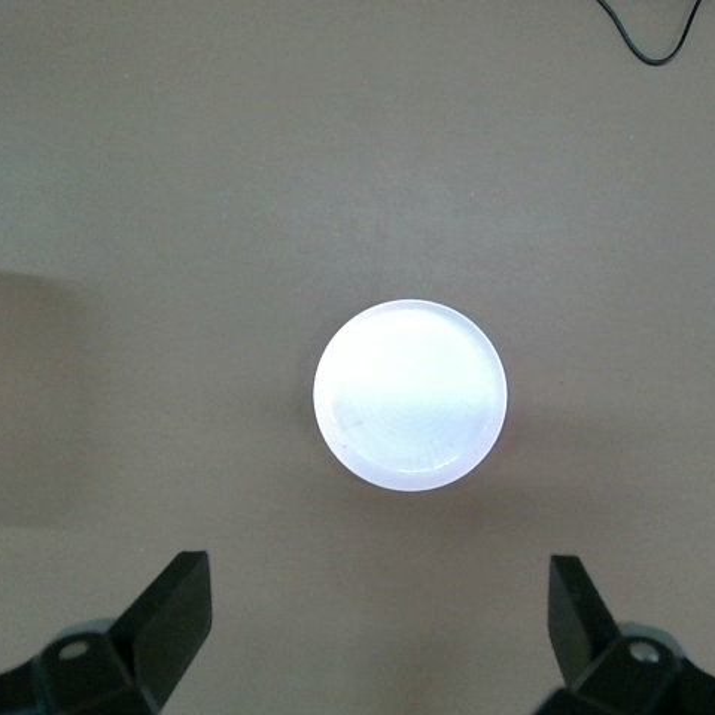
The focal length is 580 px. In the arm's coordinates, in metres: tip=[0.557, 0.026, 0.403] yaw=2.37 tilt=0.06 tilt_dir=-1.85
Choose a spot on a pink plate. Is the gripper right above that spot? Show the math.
Pink plate: pixel (410, 393)
Where the gripper would land: (421, 395)
Error right in the image ≈ -0.011 m
Error up in the image ≈ 0.001 m
Image right, in the arm's axes = (cos(yaw), sin(yaw)) = (cos(2.37), sin(2.37)) = (-0.717, 0.697)
Image up, in the arm's axes = (-sin(yaw), cos(yaw)) = (-0.697, -0.717)
Move = error right · image right + error up · image up = -0.011 · (-0.717, 0.697) + 0.001 · (-0.697, -0.717) = (0.007, -0.008) m
New position = tip + move = (0.557, 0.026) + (0.007, -0.008) = (0.564, 0.018) m
Length of the move = √(0.007² + (-0.008)²) = 0.011 m
Lined up (within 0.02 m)? 0.011 < 0.02, so yes
